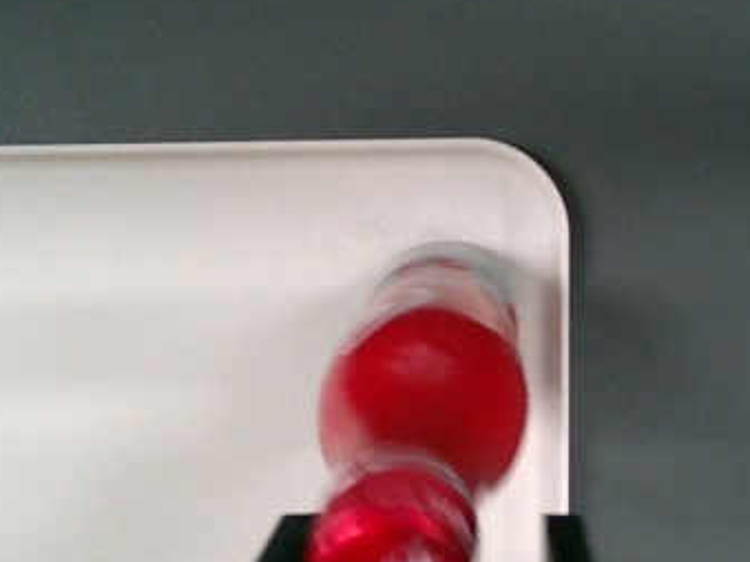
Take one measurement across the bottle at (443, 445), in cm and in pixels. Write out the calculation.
Actual span ≈ 4.4 cm
Edges: (319, 434), (517, 453)
Apparent span = sqrt((517 - 319)^2 + (453 - 434)^2) = 199 px
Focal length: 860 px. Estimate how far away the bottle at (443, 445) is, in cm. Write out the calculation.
Depth = focal length * actual span / apparent span = 860 * 4.4 / 199 = 19.0 cm
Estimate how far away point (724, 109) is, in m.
0.303
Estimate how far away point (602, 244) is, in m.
0.310
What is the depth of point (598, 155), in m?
0.307
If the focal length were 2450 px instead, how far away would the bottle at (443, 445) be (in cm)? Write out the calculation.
Depth = focal length * actual span / apparent span = 2450 * 4.4 / 199 = 54.2 cm
